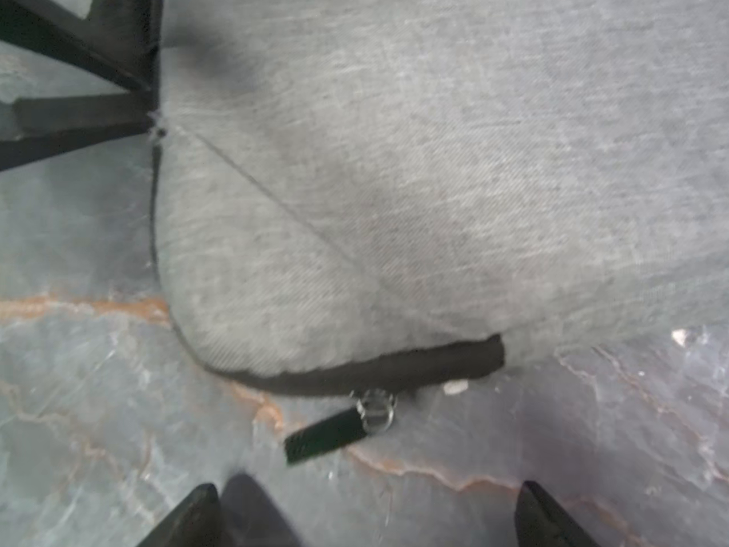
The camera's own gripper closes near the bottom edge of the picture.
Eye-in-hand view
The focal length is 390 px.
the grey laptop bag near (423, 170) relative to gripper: right: 1.2 cm; up: 7.2 cm; forward: 3.8 cm
